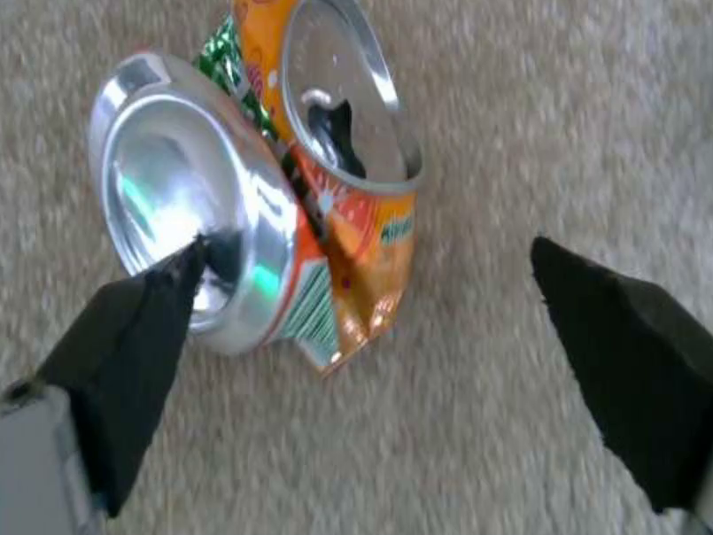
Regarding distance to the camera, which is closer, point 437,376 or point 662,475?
point 662,475

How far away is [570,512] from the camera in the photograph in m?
0.15

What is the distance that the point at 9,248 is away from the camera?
5.06 inches

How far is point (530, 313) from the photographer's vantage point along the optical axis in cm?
15.5

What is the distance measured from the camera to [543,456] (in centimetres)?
14.7

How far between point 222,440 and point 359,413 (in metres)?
0.04

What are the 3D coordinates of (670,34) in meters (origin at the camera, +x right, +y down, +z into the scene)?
(0.131, -0.073, 0.185)

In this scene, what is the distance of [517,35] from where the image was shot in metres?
0.17

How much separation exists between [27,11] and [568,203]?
199mm

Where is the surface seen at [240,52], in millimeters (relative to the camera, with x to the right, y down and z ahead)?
(-32, -44, 116)

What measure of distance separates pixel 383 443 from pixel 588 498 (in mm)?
71

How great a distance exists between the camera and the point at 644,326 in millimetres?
89

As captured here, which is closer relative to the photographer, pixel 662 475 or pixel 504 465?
pixel 662 475

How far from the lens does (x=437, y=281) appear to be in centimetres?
15.1

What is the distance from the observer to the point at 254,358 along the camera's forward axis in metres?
0.14

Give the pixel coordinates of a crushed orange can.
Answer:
(280, 197)

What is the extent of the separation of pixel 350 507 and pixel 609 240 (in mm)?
119

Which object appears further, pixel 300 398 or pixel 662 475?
pixel 300 398
